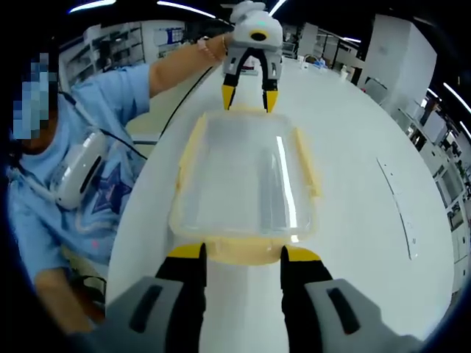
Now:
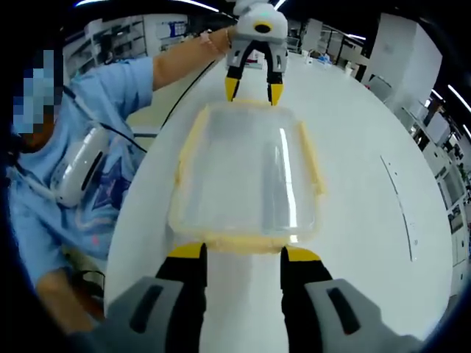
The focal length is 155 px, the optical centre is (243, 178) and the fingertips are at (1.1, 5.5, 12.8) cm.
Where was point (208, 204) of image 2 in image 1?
[206, 209]
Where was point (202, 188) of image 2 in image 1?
[200, 193]
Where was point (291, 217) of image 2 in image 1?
[290, 218]
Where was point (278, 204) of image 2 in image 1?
[275, 206]
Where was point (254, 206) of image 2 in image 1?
[249, 209]
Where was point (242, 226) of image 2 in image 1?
[241, 228]
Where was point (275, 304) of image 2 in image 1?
[275, 304]
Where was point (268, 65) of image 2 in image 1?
[264, 72]
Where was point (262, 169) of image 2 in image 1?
[259, 174]
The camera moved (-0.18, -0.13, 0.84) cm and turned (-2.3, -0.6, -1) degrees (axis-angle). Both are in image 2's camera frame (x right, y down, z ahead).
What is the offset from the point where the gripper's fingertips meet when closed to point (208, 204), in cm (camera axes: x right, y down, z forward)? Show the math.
Same point in image 1: (206, 209)
Lens distortion: small
Corrected for the turn = (206, 209) rotated by (2.3, 0.6, 1) degrees = (207, 202)
Parallax in y = 202 - 204 = -2 px, too small to triangulate
Depth: about 18.8 cm
Right of the camera: about -4.4 cm
Down from the camera: about 3.3 cm
Offset = (right, down, depth) - fingertips = (-4.4, 3.3, 18.8) - (1.1, 5.5, 12.8) = (-5.5, -2.2, 6.0) cm
Is that point where the fingertips would close? no
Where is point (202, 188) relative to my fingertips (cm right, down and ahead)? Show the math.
Same point in image 1: (200, 193)
Lens distortion: small
Corrected for the turn = (200, 193) rotated by (2.3, 0.6, 1) degrees = (202, 186)
Parallax in y = 186 - 188 = -2 px, too small to triangulate
Depth: about 20.0 cm
Right of the camera: about -5.5 cm
Down from the camera: about 1.3 cm
Offset = (right, down, depth) - fingertips = (-5.5, 1.3, 20.0) - (1.1, 5.5, 12.8) = (-6.6, -4.2, 7.2) cm
Is that point where the fingertips would close? no
